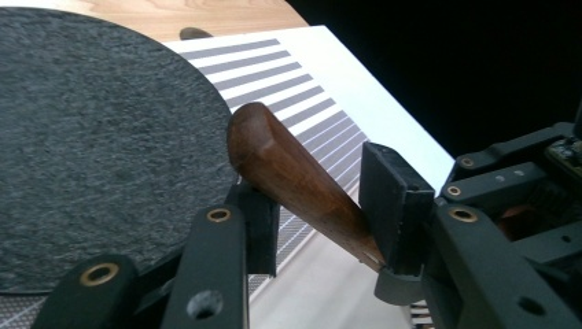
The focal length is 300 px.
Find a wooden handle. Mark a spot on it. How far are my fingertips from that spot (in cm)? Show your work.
Where the fingertips would meet: pixel (317, 169), depth ≈ 11.2 cm
Wooden handle: pixel (273, 162), depth ≈ 7.8 cm
Forward = object depth - fingertip depth = 7.8 - 11.2 = -3.4 cm
Right of the fingertips ≈ -1.4 cm
Down from the fingertips ≈ -0.3 cm
Total distance = √(forward² + right² + down²) = √((-3.4)² + (-1.4)² + (-0.3)²) = 3.7 cm
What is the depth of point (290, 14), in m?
0.514
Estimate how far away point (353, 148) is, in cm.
35.6
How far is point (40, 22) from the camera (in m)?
0.215
